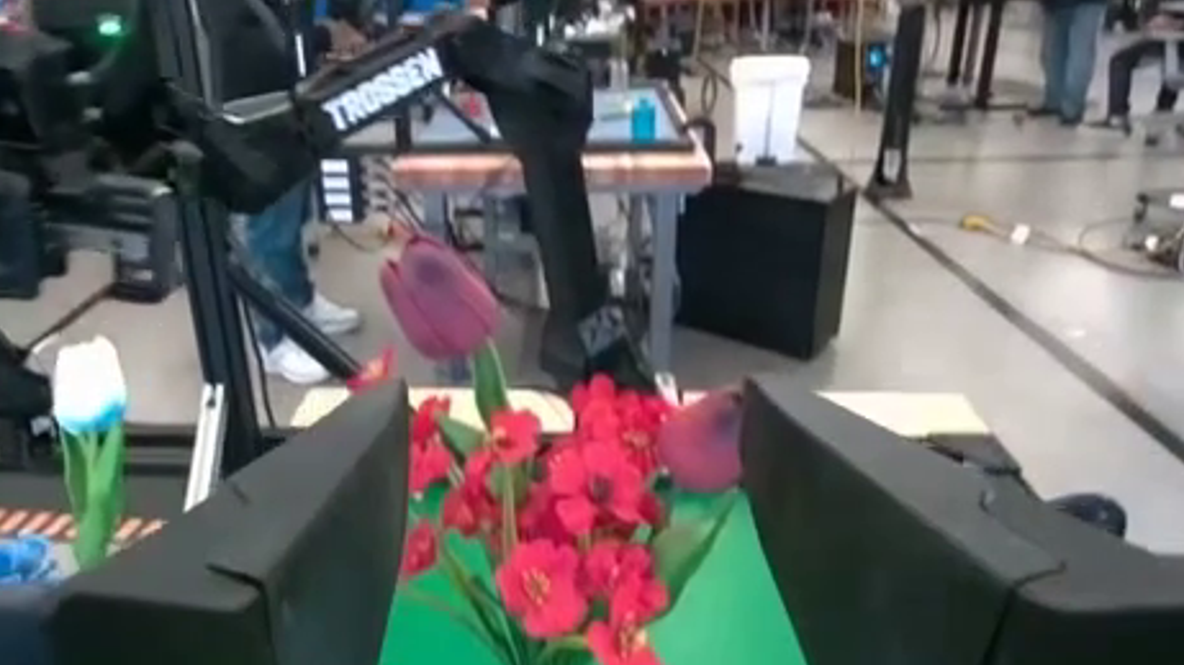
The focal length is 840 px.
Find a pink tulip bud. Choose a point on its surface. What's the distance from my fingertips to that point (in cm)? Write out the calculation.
Where the fingertips would meet: at (569, 428), depth ≈ 10.9 cm
Pink tulip bud: at (443, 304), depth ≈ 27.6 cm
Ahead = object depth − fingertip depth = 27.6 − 10.9 = 16.7 cm
Right of the fingertips ≈ -2.6 cm
Down from the fingertips ≈ -1.3 cm
Distance = √(ahead² + right² + down²) = √(16.7² + (-2.6)² + (-1.3)²) = 17.0 cm
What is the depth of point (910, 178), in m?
4.580
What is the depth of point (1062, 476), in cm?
219.3
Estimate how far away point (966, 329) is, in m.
2.995
